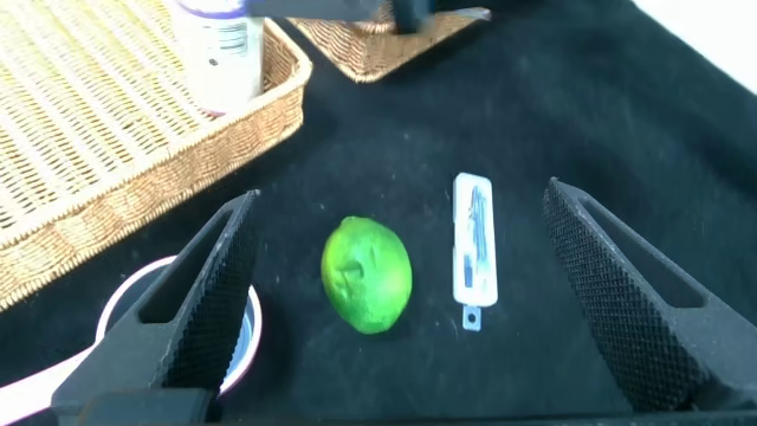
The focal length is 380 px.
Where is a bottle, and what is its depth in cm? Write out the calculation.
Position in the image: (217, 31)
Endpoints: (181, 57), (261, 57)
Apparent size = 261 - 181 = 80 px
Real size ≈ 6.0 cm
Depth = focal length * real size / apparent size = 380 * 6.0 / 80 = 28.5 cm
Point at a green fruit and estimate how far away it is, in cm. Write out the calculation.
Position in the image: (367, 272)
Endpoints: (327, 241), (404, 305)
Apparent size = sqrt((404 - 327)^2 + (305 - 241)^2) = 100 px
Real size ≈ 7.1 cm
Depth = focal length * real size / apparent size = 380 * 7.1 / 100 = 27.0 cm
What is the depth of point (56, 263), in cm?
25.1
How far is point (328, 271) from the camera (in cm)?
26.9
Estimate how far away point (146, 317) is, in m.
0.077
